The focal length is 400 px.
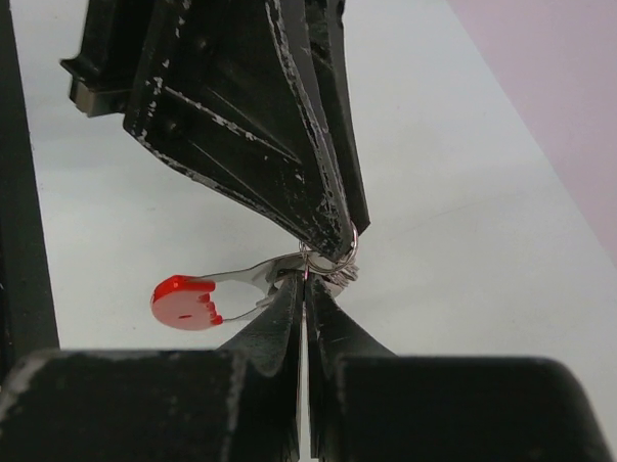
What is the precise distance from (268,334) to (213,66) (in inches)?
3.36

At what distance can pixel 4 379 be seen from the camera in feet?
1.002

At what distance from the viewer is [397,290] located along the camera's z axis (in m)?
0.446

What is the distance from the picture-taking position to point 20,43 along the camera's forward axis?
1.439 ft

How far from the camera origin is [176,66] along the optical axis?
12.3 centimetres

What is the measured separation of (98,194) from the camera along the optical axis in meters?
0.390

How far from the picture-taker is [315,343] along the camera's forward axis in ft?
0.278

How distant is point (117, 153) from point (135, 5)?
0.336m

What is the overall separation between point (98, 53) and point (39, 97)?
379mm

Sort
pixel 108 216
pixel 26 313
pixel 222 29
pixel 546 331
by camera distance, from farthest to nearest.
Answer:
pixel 546 331, pixel 108 216, pixel 26 313, pixel 222 29

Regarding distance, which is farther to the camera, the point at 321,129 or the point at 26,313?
the point at 26,313

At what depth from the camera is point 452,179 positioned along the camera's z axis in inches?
21.75

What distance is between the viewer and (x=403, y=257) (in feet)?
1.542

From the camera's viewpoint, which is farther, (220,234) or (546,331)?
(546,331)

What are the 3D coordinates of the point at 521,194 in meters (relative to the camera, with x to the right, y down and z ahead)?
(0.310, -0.053, 0.581)

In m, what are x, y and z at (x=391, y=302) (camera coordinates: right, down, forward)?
(0.091, 0.078, 0.438)

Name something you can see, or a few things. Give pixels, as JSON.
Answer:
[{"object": "keyring", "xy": [332, 263]}]
